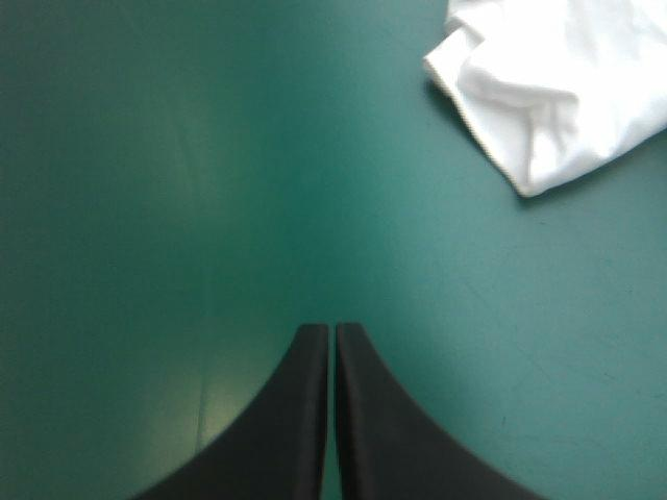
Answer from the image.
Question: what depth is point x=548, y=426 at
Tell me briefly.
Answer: Roughly 33.8 centimeters.

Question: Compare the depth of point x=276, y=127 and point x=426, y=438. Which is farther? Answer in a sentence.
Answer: I think point x=276, y=127.

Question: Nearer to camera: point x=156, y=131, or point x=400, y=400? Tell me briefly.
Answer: Going with point x=400, y=400.

